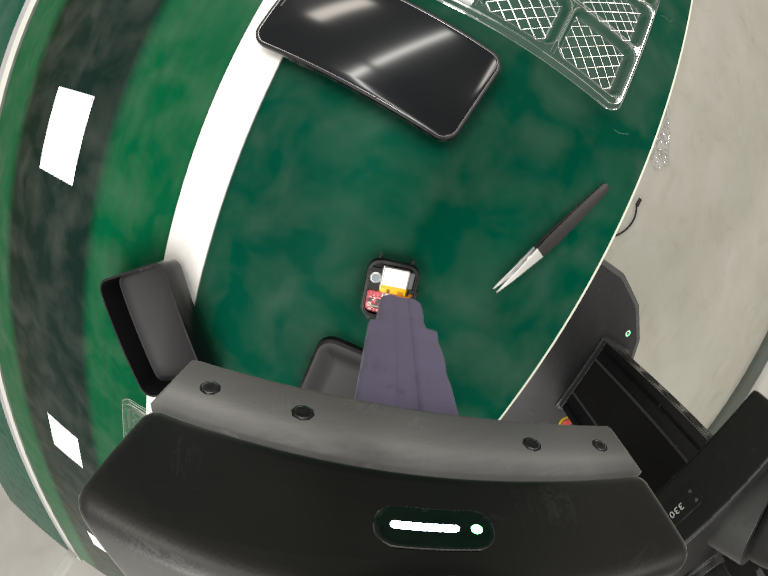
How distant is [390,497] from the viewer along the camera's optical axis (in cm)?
4.8

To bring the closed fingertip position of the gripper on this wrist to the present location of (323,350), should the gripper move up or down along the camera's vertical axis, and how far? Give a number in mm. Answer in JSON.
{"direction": "down", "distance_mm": 31}

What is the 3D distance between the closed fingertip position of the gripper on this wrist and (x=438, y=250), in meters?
0.074

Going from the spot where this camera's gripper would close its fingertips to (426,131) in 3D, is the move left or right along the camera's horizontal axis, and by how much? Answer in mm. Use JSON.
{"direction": "right", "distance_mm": 20}

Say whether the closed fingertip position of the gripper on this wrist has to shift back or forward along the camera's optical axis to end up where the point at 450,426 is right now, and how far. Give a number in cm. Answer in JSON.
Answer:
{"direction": "back", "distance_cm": 11.5}

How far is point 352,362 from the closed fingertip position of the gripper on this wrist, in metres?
0.090

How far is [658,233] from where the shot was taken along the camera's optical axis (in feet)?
3.102

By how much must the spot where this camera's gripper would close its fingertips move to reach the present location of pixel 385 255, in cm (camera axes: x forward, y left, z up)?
(5.5, 0.6, 3.8)

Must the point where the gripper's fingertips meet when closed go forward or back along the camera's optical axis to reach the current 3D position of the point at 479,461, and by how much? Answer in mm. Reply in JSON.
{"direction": "back", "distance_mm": 125}

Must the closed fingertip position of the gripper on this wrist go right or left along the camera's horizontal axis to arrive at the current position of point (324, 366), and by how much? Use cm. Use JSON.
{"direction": "left", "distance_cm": 5.3}

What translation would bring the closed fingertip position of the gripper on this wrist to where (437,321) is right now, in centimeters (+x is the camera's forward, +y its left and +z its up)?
(6.9, -3.3, -0.9)

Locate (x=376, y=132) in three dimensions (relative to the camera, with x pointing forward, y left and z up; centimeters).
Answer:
(21.4, 0.5, 10.4)

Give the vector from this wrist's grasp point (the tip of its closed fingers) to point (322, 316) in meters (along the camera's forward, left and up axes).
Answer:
(0.071, 0.053, -0.006)

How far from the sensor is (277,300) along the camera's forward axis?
0.829 ft

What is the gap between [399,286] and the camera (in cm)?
23.8

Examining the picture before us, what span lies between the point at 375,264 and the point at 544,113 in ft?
0.537

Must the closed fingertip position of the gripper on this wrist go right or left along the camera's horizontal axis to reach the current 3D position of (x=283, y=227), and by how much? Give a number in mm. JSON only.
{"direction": "left", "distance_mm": 78}

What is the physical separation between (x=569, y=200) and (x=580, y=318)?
2.248ft

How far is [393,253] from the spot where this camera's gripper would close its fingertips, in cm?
6.7

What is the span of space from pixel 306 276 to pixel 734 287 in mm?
1813
